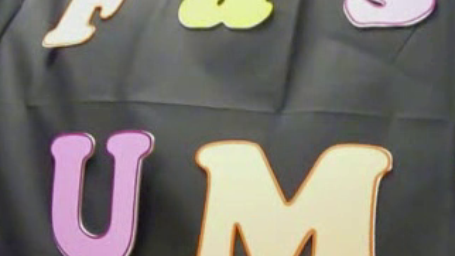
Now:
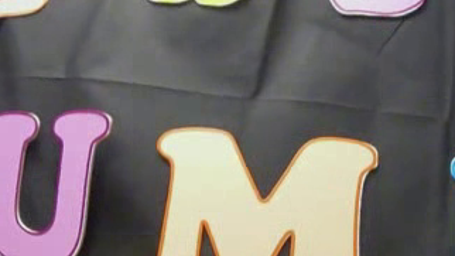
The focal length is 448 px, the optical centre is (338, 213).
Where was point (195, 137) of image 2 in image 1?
[228, 149]
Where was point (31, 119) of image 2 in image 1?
[87, 138]
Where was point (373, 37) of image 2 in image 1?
[387, 47]
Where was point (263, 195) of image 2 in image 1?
[288, 199]
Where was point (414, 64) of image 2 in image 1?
[426, 69]
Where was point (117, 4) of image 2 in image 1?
[157, 31]
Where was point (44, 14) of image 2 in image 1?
[93, 43]
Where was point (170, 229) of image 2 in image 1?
[207, 231]
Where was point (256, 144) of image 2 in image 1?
[282, 153]
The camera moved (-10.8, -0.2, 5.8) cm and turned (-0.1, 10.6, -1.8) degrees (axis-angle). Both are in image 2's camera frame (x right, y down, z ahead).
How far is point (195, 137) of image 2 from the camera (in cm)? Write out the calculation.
Same point in image 1: (228, 149)
Lens distortion: too large to triangulate
Depth ≈ 69.4 cm
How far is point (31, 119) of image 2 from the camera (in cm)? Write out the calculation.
Same point in image 1: (87, 138)
Lens distortion: too large to triangulate
Depth ≈ 67.3 cm
